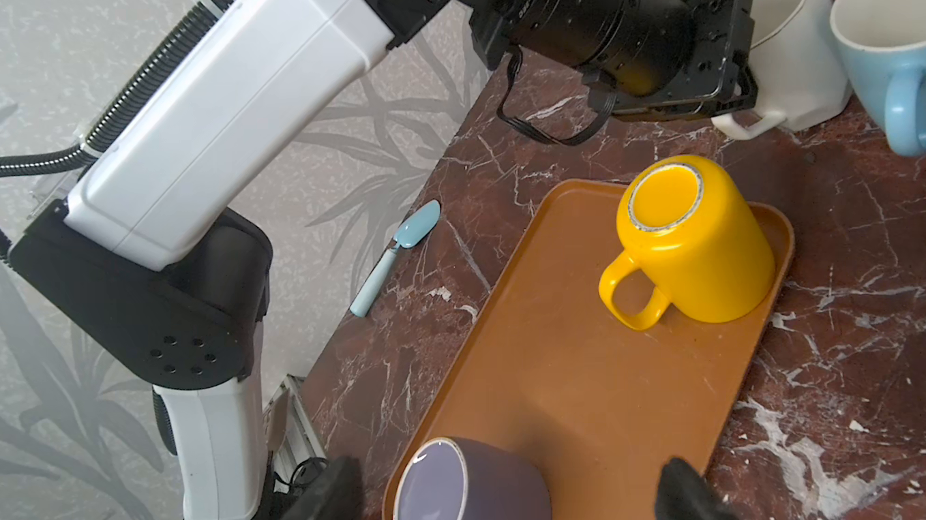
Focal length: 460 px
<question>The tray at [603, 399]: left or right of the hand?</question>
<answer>Right.</answer>
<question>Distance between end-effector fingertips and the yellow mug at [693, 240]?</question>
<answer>22.4 cm.</answer>
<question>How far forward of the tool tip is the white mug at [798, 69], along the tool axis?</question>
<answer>26.2 cm.</answer>
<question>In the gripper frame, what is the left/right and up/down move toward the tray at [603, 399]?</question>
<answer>8.5 cm right, then 20.4 cm down.</answer>
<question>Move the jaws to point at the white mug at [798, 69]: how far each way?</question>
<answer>21.0 cm right, then 2.8 cm up.</answer>
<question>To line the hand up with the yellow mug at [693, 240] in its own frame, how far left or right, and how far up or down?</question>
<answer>12.0 cm right, then 5.2 cm down.</answer>
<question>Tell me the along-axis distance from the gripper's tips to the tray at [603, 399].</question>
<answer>20.5 cm.</answer>
